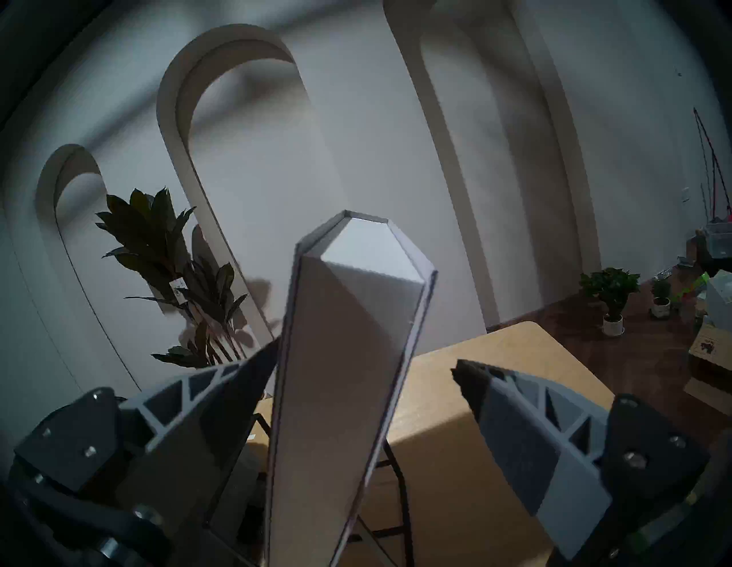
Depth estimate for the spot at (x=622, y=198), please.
1.348 m

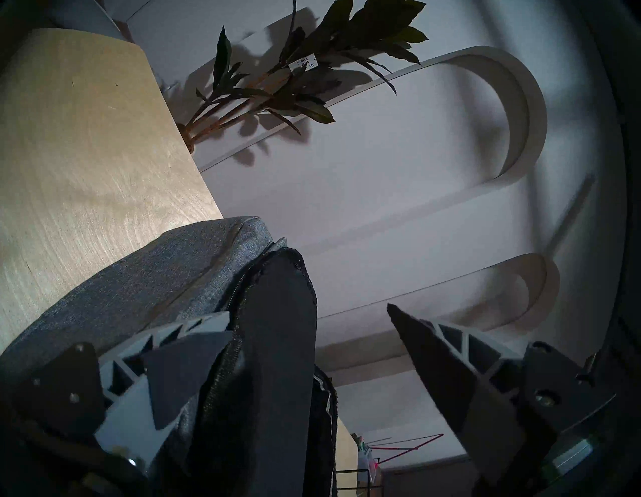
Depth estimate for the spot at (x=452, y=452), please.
2.879 m

